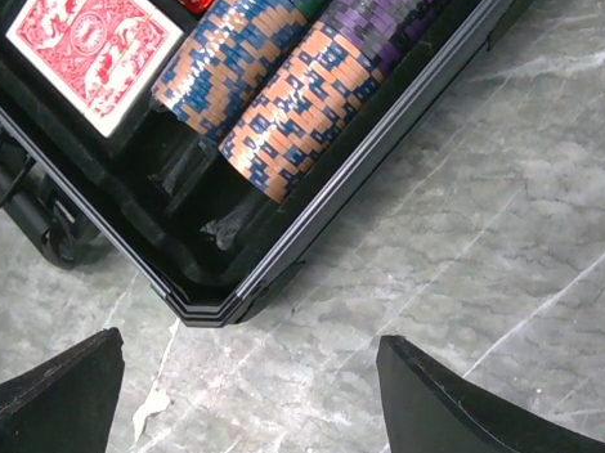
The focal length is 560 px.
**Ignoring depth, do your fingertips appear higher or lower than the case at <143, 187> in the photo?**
lower

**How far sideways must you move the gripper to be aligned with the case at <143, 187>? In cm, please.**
left by 5.6

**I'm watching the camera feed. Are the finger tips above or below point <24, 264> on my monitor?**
below

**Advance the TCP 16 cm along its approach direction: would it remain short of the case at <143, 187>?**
no

